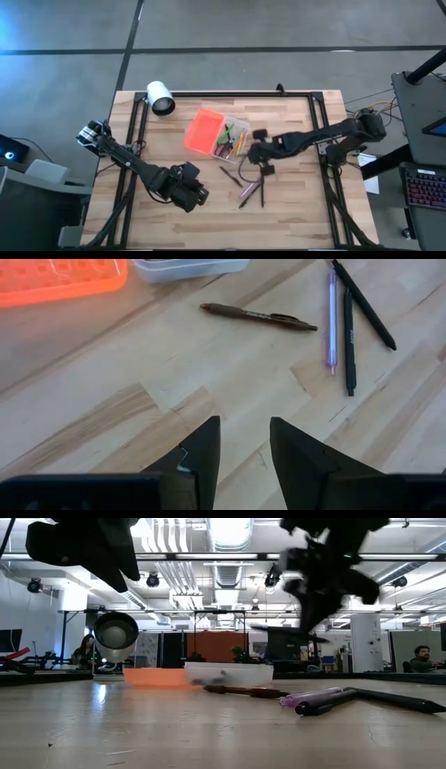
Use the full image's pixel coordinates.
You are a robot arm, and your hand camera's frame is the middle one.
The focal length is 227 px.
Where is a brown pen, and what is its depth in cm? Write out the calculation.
Location: (258, 316)
Edge pixels: (199, 305), (317, 327)
Apparent span = √((317 − 199)² + (327 − 305)²) = 120 px
Real span ≈ 14.7 cm
Depth = focal length × real span / apparent span = 227 × 14.7 / 120 = 27.8 cm
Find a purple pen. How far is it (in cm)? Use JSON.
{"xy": [331, 322], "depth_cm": 28.7}
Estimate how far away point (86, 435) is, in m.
0.204
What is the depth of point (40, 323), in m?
0.210
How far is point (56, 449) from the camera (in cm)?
19.6
